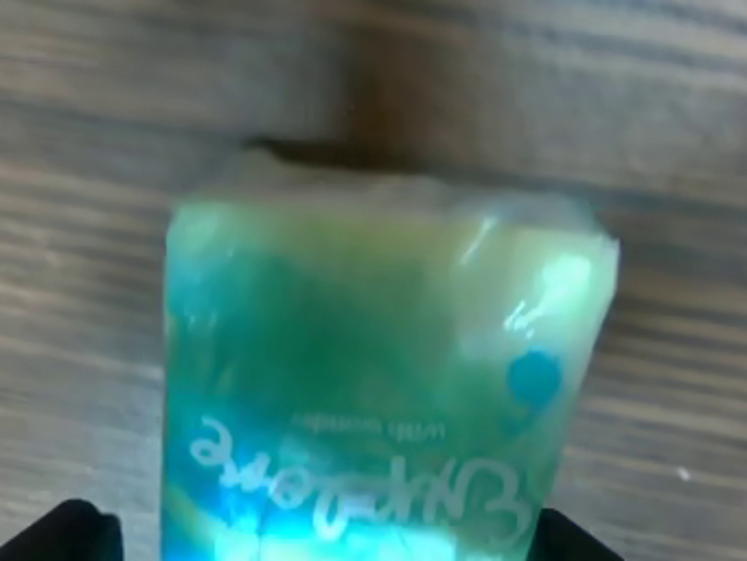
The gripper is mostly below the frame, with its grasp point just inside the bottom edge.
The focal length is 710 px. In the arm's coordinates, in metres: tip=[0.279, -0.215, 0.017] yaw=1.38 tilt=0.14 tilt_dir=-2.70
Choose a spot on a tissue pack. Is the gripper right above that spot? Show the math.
Tissue pack: pixel (375, 421)
Where the gripper would land: (303, 542)
Error right in the image ≈ 0.009 m
Error up in the image ≈ 0.024 m
Image right, in the arm's axes = (cos(yaw), sin(yaw)) = (cos(1.38), sin(1.38)) = (0.190, 0.982)
Image up, in the arm's axes = (-sin(yaw), cos(yaw)) = (-0.982, 0.190)
Move = error right × image right + error up × image up = 0.009 × (0.190, 0.982) + 0.024 × (-0.982, 0.190) = (-0.022, 0.013) m
Goal = tip + move = (0.279, -0.215) + (-0.022, 0.013) = (0.257, -0.202) m
Length of the move = √((-0.022)² + 0.013²) = 0.026 m
Lined up (within 0.02 m)? 0.026 ≥ 0.02, so no
